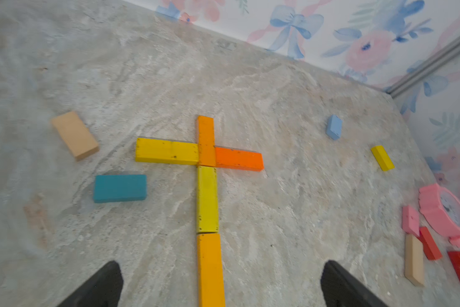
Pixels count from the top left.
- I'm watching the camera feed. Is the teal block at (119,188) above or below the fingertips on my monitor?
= above
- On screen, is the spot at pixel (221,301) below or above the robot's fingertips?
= below
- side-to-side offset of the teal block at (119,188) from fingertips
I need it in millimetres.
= left 129
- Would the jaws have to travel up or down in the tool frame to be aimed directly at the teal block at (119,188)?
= down
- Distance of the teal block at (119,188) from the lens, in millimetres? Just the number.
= 260
